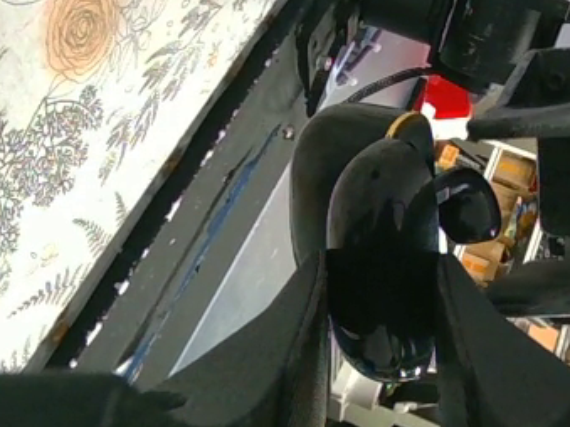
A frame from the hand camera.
depth reading for the surface at (221, 226):
46 cm.
depth reading for the surface at (483, 222):
16 cm.
depth reading for the surface at (348, 182):
14 cm.
depth reading for the surface at (54, 237):
30 cm.
depth reading for the surface at (49, 120):
27 cm.
depth reading for the surface at (52, 190):
29 cm.
range the surface at (54, 237) to the surface at (454, 79):
30 cm.
